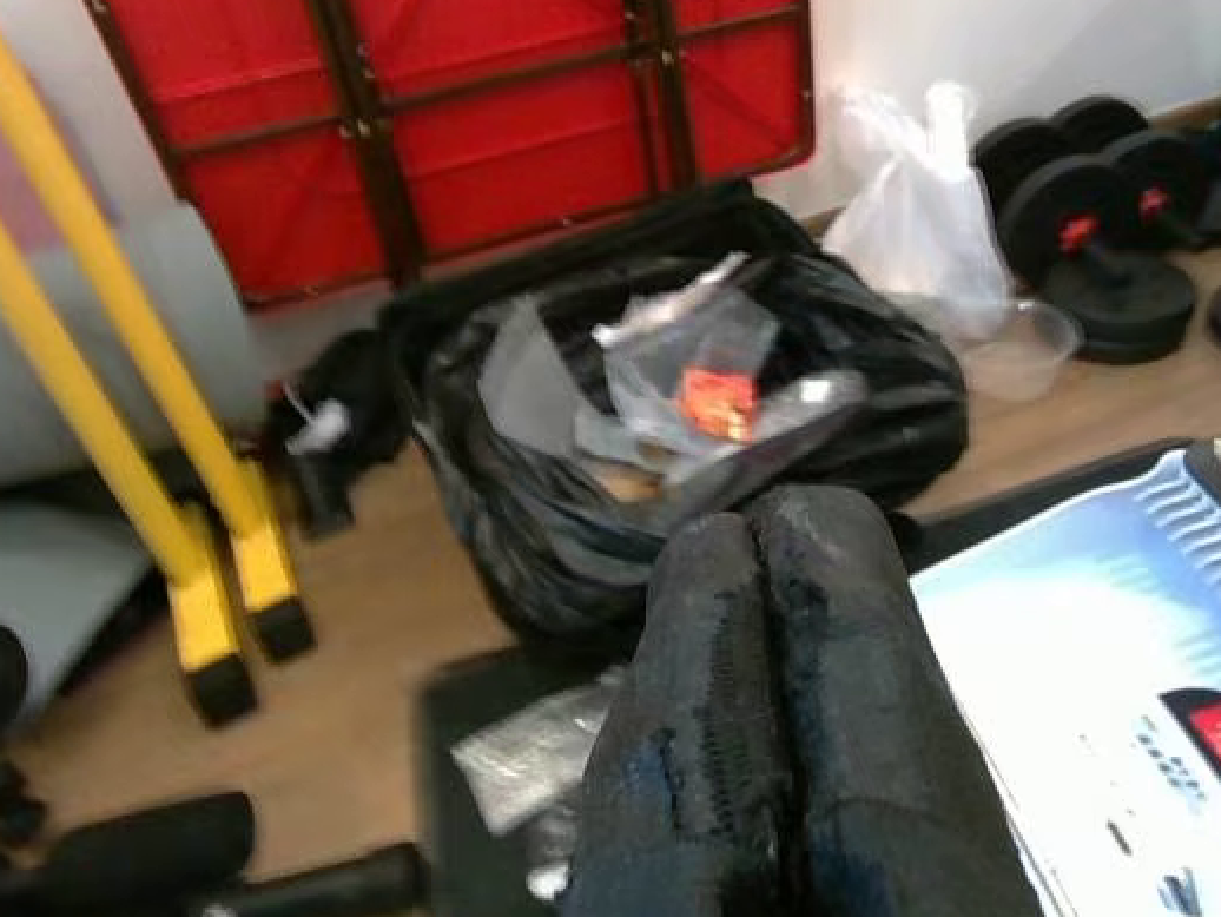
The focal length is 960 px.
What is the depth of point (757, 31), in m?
1.28
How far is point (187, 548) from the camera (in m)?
1.05
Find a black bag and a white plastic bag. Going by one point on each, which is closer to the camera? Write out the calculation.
Black bag: at (562, 550), depth ≈ 75.3 cm
White plastic bag: at (918, 232), depth ≈ 131.5 cm
Comparison: 75.3 < 131.5
Closer: black bag
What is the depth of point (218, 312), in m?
1.04
